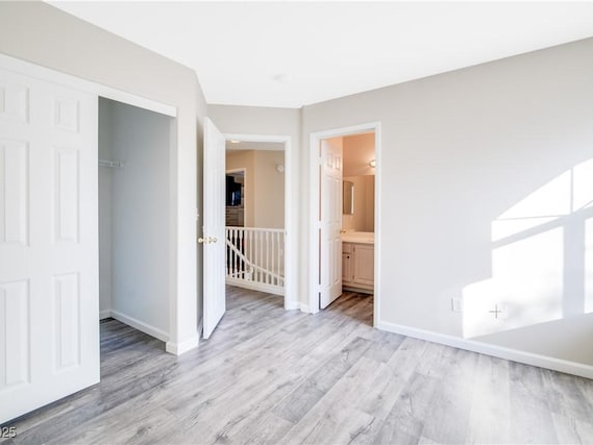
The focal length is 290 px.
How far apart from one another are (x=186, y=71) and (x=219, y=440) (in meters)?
2.73

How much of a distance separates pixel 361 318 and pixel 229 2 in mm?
3161

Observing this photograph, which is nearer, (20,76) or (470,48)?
(20,76)

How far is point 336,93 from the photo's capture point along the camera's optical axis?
10.5ft

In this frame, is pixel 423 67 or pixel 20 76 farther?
pixel 423 67

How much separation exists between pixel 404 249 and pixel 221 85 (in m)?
2.47

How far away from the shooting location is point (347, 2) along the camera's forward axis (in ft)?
5.82

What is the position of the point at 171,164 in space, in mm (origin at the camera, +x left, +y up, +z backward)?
(1076, 501, -2510)

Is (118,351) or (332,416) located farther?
(118,351)

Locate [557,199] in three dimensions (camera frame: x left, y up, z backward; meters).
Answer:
(-2.00, 0.18, -2.30)

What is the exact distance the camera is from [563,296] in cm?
230

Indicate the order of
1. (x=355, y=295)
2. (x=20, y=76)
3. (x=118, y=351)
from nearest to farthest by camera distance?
(x=20, y=76) → (x=118, y=351) → (x=355, y=295)

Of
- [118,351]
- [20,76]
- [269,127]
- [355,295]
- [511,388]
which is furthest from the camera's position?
[355,295]

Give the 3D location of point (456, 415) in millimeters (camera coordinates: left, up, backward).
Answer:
(-974, -1173, -1813)

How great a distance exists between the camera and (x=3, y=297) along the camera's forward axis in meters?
1.63

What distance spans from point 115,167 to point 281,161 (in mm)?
3674

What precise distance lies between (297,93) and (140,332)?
2977mm

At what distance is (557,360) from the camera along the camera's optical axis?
7.61 ft

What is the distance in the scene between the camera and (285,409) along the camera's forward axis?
1846 mm

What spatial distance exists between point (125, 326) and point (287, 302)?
180 cm

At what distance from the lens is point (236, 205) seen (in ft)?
24.5

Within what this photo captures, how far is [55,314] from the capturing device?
6.04ft

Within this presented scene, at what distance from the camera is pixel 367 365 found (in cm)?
239
